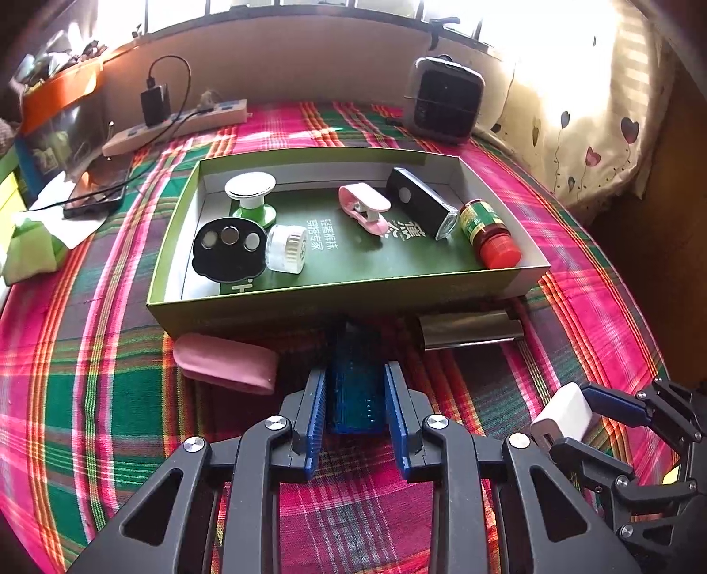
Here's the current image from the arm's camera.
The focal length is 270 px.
(1) Need the camera-distance difference: the spot at pixel 515,102 minus the spot at pixel 238,445. Answer in millimetres.
Solution: approx. 349 mm
(2) Can you see whether the spot at pixel 458,367 or the spot at pixel 417,104 is farther from the camera?
Solution: the spot at pixel 417,104
(3) which of the spot at pixel 195,110 and the spot at pixel 178,386 does the camera see from farther away
Solution: the spot at pixel 195,110
(4) Depth to the spot at pixel 505,416, please. Answer in millimetres.
Solution: approx. 127 mm
(5) Estimate how far the spot at pixel 515,102 lies from the spot at pixel 178,386 in the physical scene. Answer in millimetres.
Solution: approx. 747 mm
(6) Quick check: how far is the spot at pixel 458,367 from the spot at pixel 505,416, in millimetres?
Solution: approx. 42 mm
